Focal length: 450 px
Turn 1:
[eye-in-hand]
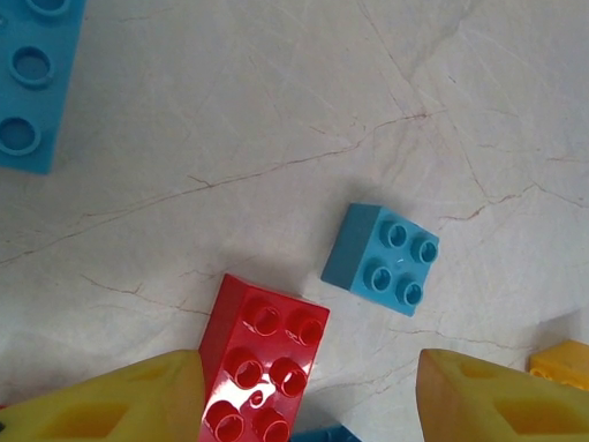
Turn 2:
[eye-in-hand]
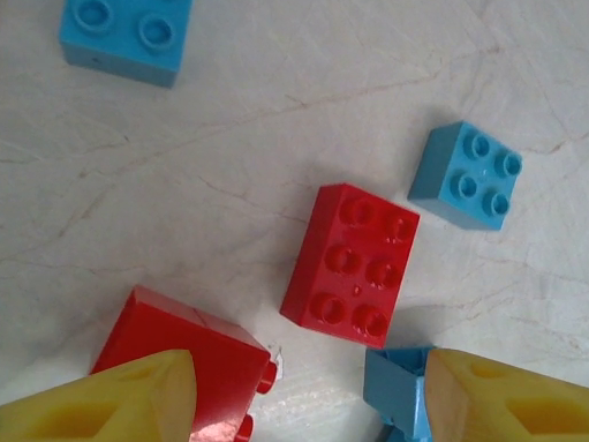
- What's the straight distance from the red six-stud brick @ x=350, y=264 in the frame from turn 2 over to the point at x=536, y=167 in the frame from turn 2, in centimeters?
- 11.3 centimetres.
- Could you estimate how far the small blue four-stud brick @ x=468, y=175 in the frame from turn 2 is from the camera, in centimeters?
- 15.8 centimetres.
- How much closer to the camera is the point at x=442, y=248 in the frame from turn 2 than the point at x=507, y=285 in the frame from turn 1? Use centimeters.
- 3.9 centimetres.
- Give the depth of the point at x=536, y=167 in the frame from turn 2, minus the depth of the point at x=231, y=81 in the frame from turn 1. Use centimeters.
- 5.4 centimetres.
